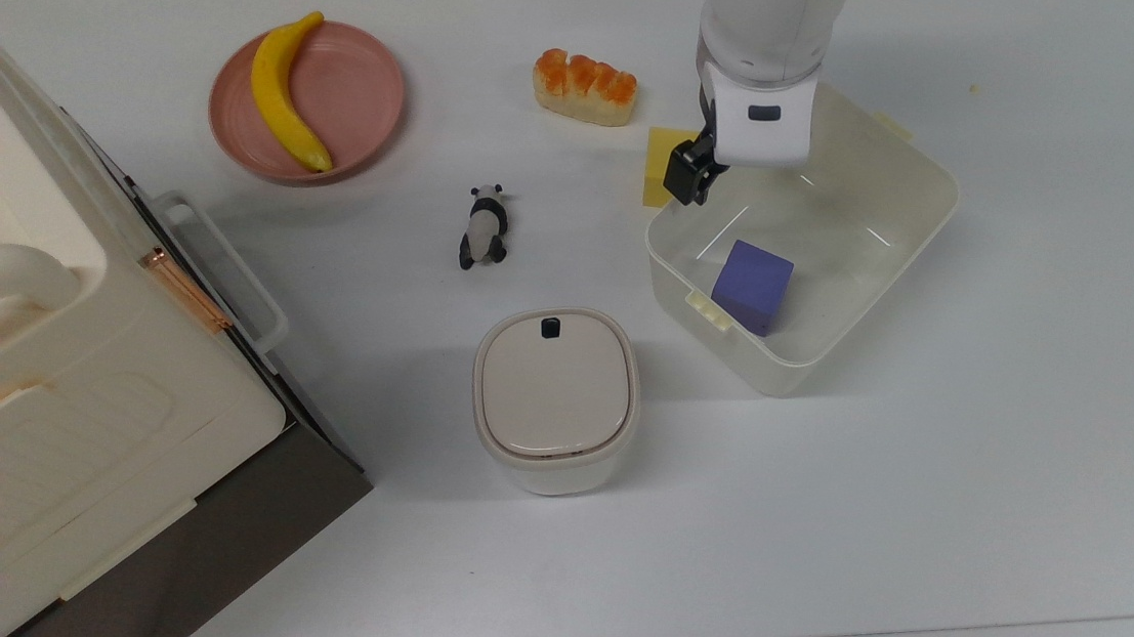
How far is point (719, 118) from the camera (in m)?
0.606
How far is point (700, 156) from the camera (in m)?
0.711
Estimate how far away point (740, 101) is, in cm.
60.4
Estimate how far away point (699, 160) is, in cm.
71.4
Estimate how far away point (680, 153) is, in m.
0.703
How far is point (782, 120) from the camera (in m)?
0.605
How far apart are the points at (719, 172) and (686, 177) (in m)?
0.038
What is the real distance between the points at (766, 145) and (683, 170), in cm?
11.9
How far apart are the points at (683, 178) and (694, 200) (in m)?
0.071
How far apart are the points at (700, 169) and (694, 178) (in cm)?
1.3
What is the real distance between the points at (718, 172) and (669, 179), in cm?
4.0
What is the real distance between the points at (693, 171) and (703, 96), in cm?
5.8
